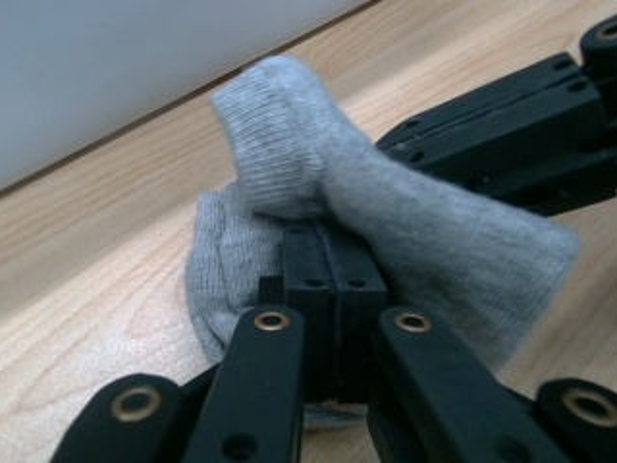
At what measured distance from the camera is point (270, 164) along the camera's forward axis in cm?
8.5

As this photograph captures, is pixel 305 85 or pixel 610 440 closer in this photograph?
pixel 610 440

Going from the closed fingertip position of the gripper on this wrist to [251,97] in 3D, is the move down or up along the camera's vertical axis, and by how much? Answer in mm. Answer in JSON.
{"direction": "up", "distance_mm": 35}

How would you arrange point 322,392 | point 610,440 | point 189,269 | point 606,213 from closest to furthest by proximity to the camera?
point 610,440
point 322,392
point 189,269
point 606,213

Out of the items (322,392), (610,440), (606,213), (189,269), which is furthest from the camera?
(606,213)

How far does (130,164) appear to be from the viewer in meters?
0.146

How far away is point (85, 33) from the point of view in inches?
4.69

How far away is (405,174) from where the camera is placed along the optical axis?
0.241 ft

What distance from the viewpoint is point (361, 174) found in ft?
0.249

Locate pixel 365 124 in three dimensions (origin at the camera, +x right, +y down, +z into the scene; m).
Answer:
(0.021, -0.040, 0.160)

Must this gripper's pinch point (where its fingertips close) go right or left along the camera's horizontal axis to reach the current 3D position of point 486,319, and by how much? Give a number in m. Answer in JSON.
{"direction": "right", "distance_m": 0.028}

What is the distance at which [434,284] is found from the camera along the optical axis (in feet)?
0.244

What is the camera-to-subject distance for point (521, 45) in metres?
0.192

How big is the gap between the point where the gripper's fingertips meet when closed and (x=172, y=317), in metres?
0.042

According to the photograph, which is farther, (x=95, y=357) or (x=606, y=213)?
(x=606, y=213)

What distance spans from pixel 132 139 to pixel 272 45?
72 mm

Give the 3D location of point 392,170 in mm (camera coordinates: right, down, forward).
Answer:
(14, -11, 74)

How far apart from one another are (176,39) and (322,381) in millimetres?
125

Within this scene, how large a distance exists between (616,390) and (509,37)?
155 mm

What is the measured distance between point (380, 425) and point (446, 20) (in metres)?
0.197

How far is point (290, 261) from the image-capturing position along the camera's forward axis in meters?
0.076

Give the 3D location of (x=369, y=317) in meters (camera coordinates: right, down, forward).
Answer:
(0.010, 0.014, 0.068)

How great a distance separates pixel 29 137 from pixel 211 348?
93 millimetres

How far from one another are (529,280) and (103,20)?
0.130m

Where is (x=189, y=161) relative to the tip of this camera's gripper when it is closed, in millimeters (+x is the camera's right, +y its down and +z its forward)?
(-44, -33, 34)

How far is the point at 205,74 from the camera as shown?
161 mm

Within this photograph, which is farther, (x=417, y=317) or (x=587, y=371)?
(x=587, y=371)
